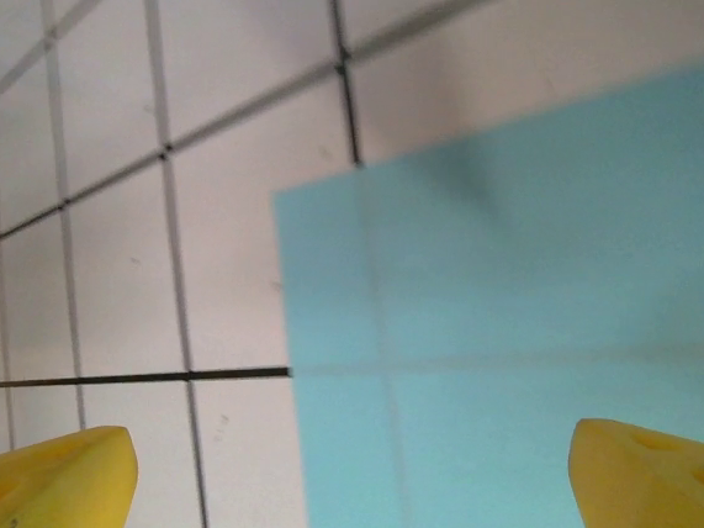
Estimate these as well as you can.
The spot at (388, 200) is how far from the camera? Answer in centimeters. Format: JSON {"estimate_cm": 15.1}
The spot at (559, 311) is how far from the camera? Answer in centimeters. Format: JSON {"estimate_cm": 12.3}
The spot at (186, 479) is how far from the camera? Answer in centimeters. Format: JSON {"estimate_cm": 20.8}
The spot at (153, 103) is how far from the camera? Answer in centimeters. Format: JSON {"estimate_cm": 22.2}
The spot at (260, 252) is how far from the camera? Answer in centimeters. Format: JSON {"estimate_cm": 18.2}
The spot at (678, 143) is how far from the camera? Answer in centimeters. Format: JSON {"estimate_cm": 10.9}
